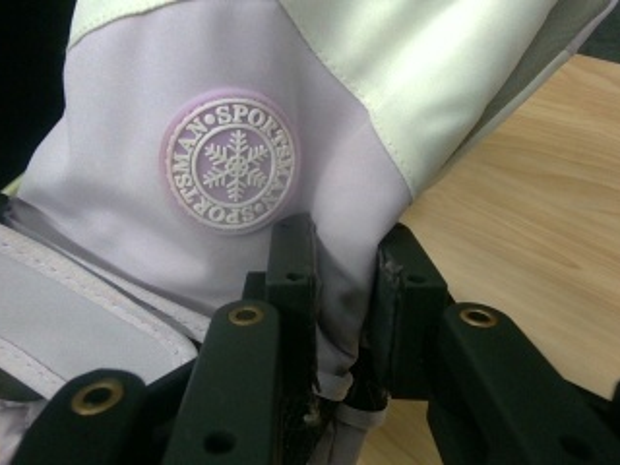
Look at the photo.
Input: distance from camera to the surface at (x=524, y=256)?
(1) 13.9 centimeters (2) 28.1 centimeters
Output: 2
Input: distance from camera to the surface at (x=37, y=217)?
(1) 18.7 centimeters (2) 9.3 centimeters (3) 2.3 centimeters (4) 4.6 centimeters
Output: 2
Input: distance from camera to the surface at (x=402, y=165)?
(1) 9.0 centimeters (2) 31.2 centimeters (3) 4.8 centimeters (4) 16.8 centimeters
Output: 1
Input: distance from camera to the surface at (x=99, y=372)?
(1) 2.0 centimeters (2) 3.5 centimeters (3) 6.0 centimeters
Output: 3
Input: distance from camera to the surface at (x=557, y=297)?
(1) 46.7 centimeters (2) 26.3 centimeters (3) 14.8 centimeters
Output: 2
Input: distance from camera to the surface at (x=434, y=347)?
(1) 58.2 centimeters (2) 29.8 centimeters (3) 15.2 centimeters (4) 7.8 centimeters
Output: 4
